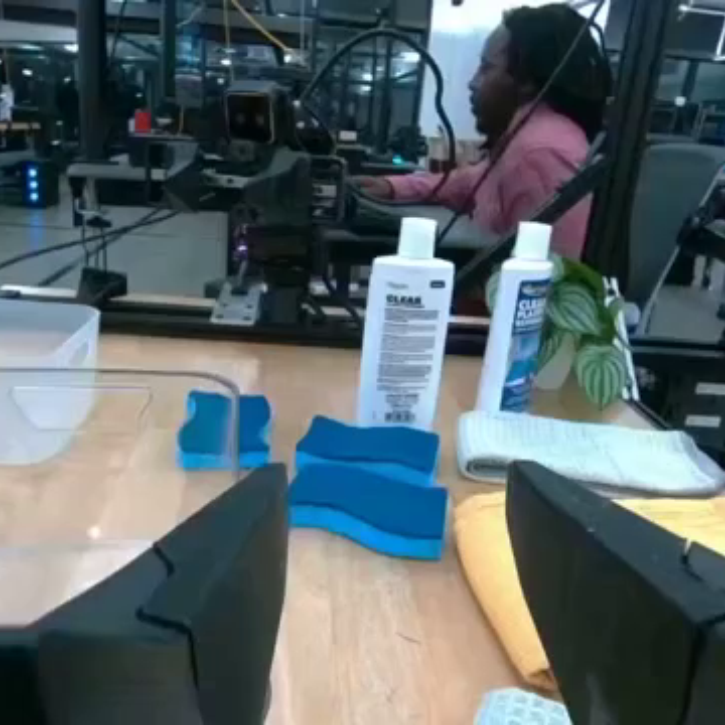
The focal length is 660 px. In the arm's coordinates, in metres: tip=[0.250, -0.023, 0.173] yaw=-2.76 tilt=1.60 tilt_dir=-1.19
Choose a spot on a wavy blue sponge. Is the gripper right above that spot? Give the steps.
Wavy blue sponge: at (389, 452)
Going straight down, the gripper lands: below the image
Error right in the image ≈ 0.042 m
Error up in the image ≈ 0.329 m
Image right, in the arm's axes = (cos(yaw), sin(yaw)) = (cos(-2.76), sin(-2.76)) = (-0.928, -0.372)
Image up, in the arm's axes = (-sin(yaw), cos(yaw)) = (0.372, -0.928)
Move = error right × image right + error up × image up = 0.042 × (-0.928, -0.372) + 0.329 × (0.372, -0.928) = (0.083, -0.321) m
Goal = tip + move = (0.250, -0.023) + (0.083, -0.321) = (0.333, -0.344) m
Distance to move = √(0.083² + (-0.321)²) = 0.332 m
Lined up (within 0.02 m)? 0.332 ≥ 0.02, so no
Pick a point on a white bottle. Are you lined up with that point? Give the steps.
White bottle: at (411, 278)
Going straight down, the gripper lands: below the image
Error right in the image ≈ 0.049 m
Error up in the image ≈ 0.380 m
Image right, in the arm's axes = (cos(yaw), sin(yaw)) = (cos(-2.76), sin(-2.76)) = (-0.928, -0.372)
Image up, in the arm's axes = (-sin(yaw), cos(yaw)) = (0.372, -0.928)
Move = error right × image right + error up × image up = 0.049 × (-0.928, -0.372) + 0.380 × (0.372, -0.928) = (0.096, -0.371) m
Goal = tip + move = (0.250, -0.023) + (0.096, -0.371) = (0.346, -0.394) m
Distance to move = √(0.096² + (-0.371)²) = 0.383 m
Lined up (within 0.02 m)? 0.383 ≥ 0.02, so no
